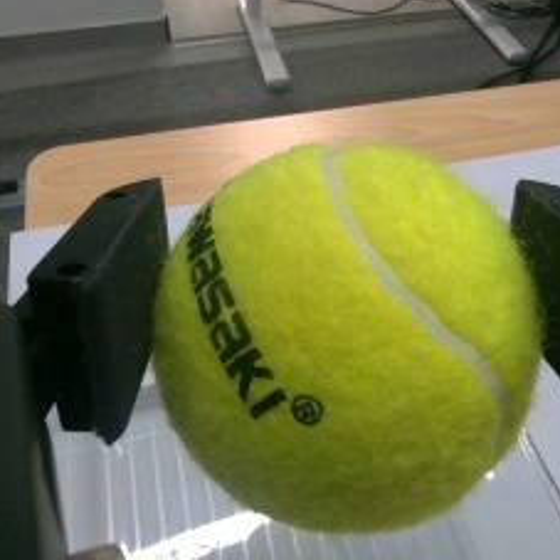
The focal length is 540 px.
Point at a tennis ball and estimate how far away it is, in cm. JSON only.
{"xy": [349, 319], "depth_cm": 7.8}
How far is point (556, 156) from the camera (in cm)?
38.0
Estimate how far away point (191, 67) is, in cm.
157.9
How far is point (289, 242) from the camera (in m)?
0.08
